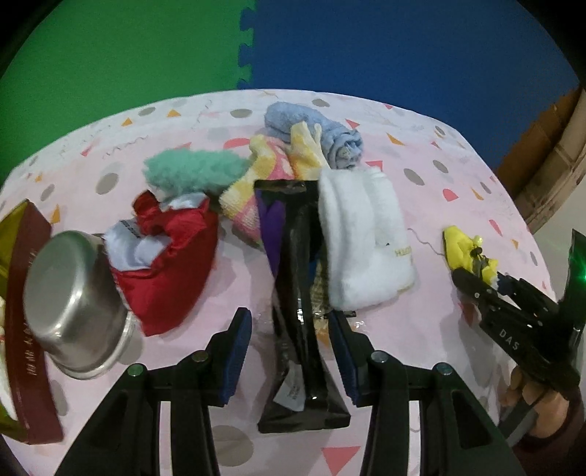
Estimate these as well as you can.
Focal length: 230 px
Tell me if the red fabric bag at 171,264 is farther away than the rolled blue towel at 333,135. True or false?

False

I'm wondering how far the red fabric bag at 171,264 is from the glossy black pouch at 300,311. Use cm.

7.1 cm

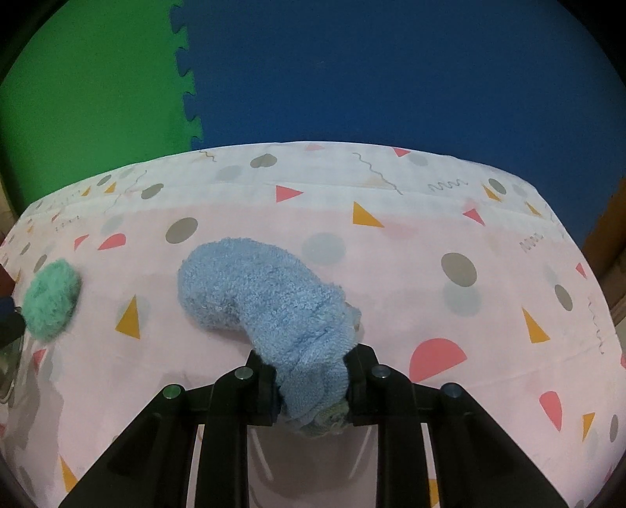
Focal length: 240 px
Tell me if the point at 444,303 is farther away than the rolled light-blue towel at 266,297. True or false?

True

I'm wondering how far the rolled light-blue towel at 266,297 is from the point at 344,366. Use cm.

3.8 cm

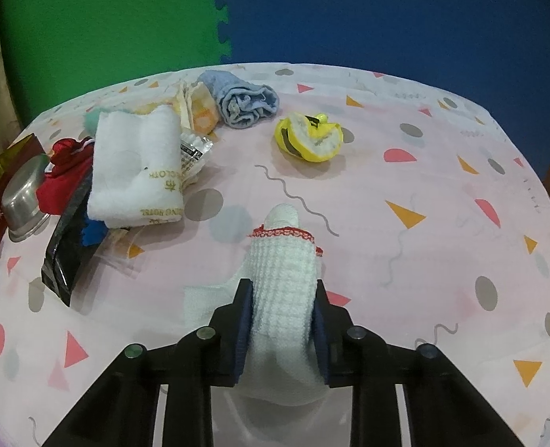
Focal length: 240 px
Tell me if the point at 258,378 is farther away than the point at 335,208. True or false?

False

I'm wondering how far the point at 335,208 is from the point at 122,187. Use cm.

14.8 cm

